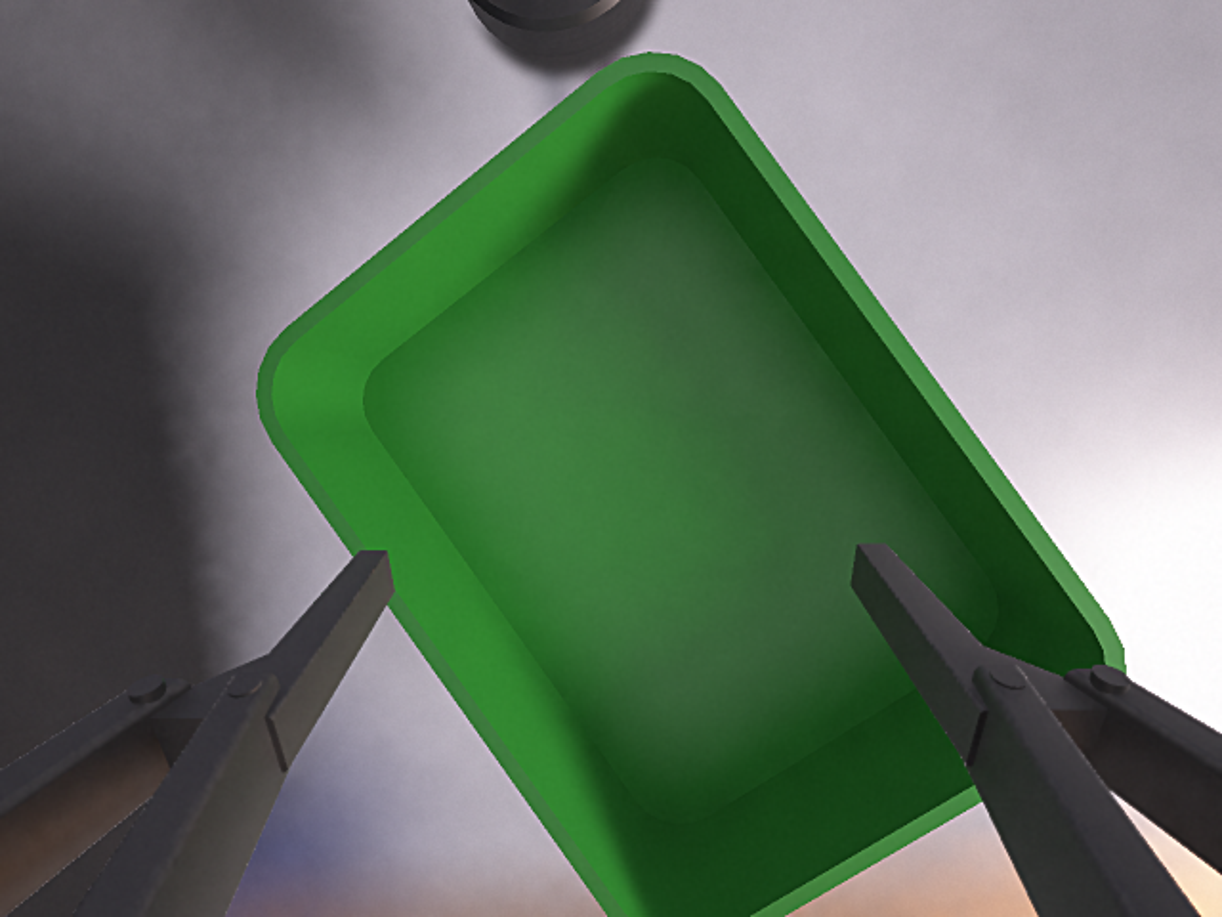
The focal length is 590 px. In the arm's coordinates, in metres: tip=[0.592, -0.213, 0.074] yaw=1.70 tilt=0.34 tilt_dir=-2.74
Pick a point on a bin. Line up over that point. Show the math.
Bin: pixel (665, 501)
Where the gripper would land: (647, 495)
Gap right in the image ~ 0.009 m
Gap up in the image ~ -0.002 m
Image right, in the arm's axes = (cos(yaw), sin(yaw)) = (cos(1.70), sin(1.70)) = (-0.129, 0.992)
Image up, in the arm's axes = (-sin(yaw), cos(yaw)) = (-0.992, -0.129)
Move = gap right * image right + gap up * image up = 0.009 * (-0.129, 0.992) + (-0.002) * (-0.992, -0.129) = (0.001, 0.009) m
Goal = tip + move = (0.592, -0.213) + (0.001, 0.009) = (0.593, -0.204) m
Distance to move = sqrt(0.001**2 + 0.009**2) = 0.009 m
Lined up to begin with (within 0.02 m)? 0.009 < 0.02, so yes
